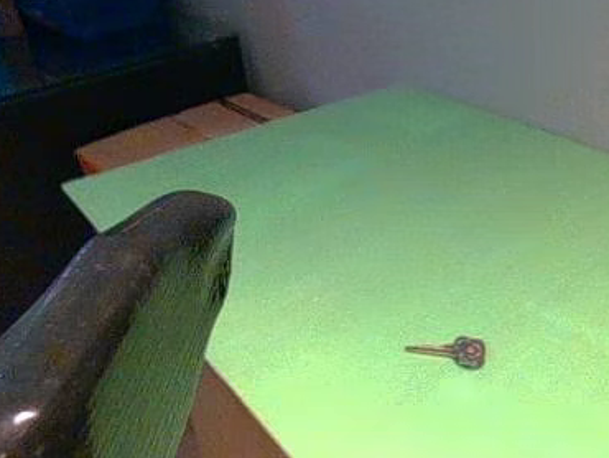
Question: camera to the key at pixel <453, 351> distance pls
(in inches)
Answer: 17.3 in

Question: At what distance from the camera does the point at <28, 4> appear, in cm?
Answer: 122.3 cm

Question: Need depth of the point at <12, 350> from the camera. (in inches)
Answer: 2.7 in

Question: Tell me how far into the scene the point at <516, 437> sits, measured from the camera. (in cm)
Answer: 37.9 cm

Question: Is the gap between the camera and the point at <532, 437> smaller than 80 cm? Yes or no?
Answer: Yes

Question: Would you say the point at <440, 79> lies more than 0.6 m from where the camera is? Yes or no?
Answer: Yes

